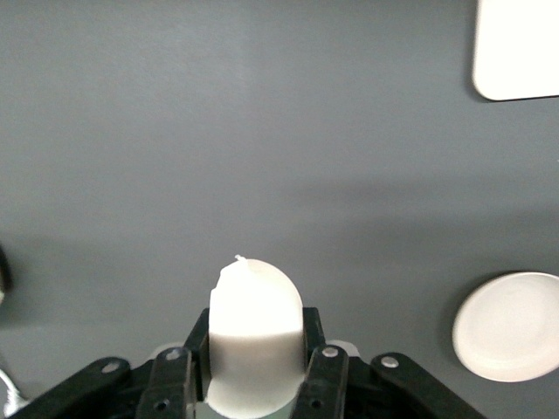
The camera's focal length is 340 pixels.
Between the spot at pixel [499, 209] and the bun at [255, 336], the greater distance from the camera belongs to the spot at pixel [499, 209].
Between the spot at pixel [516, 119] and the spot at pixel [245, 285], the greater distance from the camera belongs to the spot at pixel [516, 119].
Between the spot at pixel [472, 359] and the spot at pixel [214, 49], the greater distance from the camera belongs to the spot at pixel [472, 359].
Between the spot at pixel [93, 205] and the spot at pixel [346, 401], the greater distance from the camera belongs to the spot at pixel [93, 205].
Straight-line distance, the spot at pixel [245, 285] to the bun at [255, 336]: 2.1 cm.
Measured in 3D, the distance from the spot at pixel [499, 209] to the spot at pixel [214, 49] is 45.8 cm.
The vector from the spot at pixel [93, 205] to the spot at pixel [346, 401] has a length of 50.0 cm.
The spot at pixel [472, 359] lies at a distance from the spot at pixel [516, 119] of about 37.5 cm.
